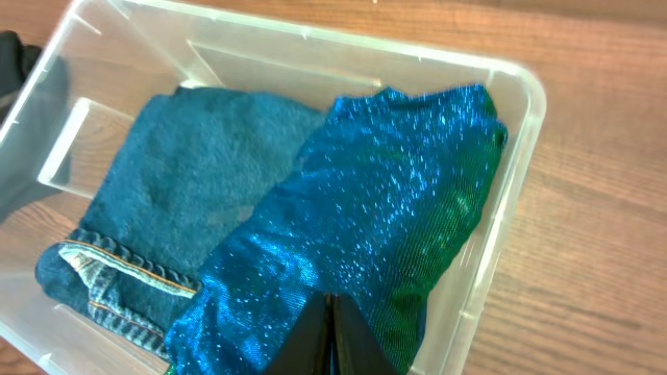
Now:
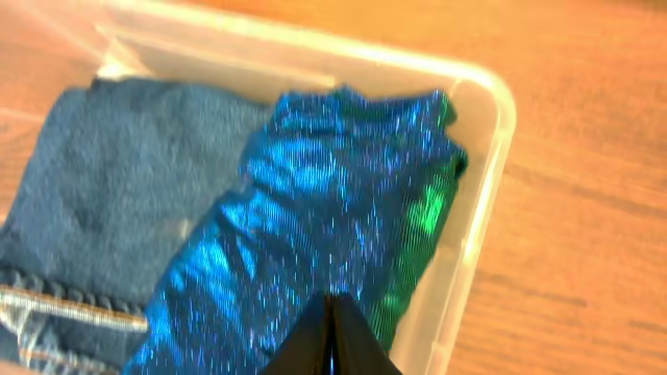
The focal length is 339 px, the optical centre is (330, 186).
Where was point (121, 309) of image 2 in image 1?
[172, 278]
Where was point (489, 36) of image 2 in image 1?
[530, 60]
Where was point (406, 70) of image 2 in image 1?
[445, 66]
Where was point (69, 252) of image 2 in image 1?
[139, 223]
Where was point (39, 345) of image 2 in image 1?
[103, 299]
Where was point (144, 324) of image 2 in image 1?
[189, 294]
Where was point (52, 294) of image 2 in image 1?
[120, 256]
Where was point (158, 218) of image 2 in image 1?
[216, 201]
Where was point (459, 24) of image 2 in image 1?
[500, 49]
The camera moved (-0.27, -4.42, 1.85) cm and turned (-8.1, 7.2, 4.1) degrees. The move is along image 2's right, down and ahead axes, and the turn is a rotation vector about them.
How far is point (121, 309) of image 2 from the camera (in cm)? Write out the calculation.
In image 1: (172, 278)
Lens distortion: small
Corrected for the turn = (172, 278) rotated by (8.1, -7.2, -4.1) degrees = (128, 245)
Parallax in y = 245 − 309 = -64 px
Pixels from centre = 245 − 186 = 59 px
Depth = (focal length × move down − pixels from centre × move ahead) ÷ parallax = (339 × (-4.42) − 59 × 1.85) ÷ (-64) = (-1498.38 − 109.15) ÷ (-64) = -1607.53 ÷ (-64) = 25.1 cm
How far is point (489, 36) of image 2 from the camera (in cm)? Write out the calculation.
In image 1: (530, 60)
Lens distortion: small
Corrected for the turn = (530, 60) rotated by (8.1, -7.2, -4.1) degrees = (476, -1)
Parallax in y = -1 − 36 = -37 px
Pixels from centre = -1 − 186 = -187 px
Depth = (focal length × move down − pixels from centre × move ahead) ÷ parallax = (339 × (-4.42) − (-187) × 1.85) ÷ (-37) = (-1498.38 − (-345.95)) ÷ (-37) = -1152.43 ÷ (-37) = 31.1 cm
